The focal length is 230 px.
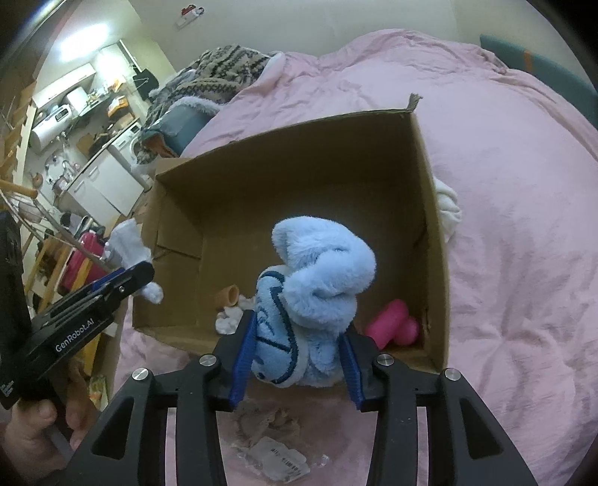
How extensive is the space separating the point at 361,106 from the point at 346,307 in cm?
60.6

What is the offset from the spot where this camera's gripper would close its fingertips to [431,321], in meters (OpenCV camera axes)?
(0.092, 0.007, 0.007)

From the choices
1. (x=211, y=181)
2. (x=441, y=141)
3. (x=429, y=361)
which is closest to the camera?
(x=429, y=361)

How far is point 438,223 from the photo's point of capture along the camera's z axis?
11.6 centimetres

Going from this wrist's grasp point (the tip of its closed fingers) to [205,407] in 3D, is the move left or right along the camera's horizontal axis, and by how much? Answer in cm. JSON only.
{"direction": "left", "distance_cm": 2.9}

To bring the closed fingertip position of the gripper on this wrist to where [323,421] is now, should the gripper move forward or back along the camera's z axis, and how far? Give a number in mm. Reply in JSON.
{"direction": "forward", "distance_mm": 37}

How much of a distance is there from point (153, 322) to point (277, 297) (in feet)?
0.671

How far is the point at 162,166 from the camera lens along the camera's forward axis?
243 millimetres

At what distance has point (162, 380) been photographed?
0.067 m

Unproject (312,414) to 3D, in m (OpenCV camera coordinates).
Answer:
(0.014, 0.141, 0.174)

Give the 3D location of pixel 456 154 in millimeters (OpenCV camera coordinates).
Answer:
(260, -171, 279)

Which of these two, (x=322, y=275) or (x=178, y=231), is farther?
(x=178, y=231)

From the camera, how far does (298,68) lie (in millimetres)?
875

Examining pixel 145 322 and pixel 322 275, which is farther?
pixel 145 322

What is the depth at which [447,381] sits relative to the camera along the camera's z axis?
60mm

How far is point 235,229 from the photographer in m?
0.297

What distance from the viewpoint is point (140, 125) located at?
2127 millimetres

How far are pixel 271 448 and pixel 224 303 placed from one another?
164mm

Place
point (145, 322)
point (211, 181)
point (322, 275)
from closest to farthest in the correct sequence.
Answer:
point (322, 275), point (145, 322), point (211, 181)

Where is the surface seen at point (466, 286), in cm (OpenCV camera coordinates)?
(17.5, 2.9, 18.9)

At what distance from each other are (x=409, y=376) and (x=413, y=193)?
6.56 inches

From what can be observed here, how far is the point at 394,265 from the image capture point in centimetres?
21.3

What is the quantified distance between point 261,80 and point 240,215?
768mm

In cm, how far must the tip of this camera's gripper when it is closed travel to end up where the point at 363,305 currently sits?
10.8

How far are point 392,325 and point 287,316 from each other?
0.108 m

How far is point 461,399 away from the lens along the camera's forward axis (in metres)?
0.052
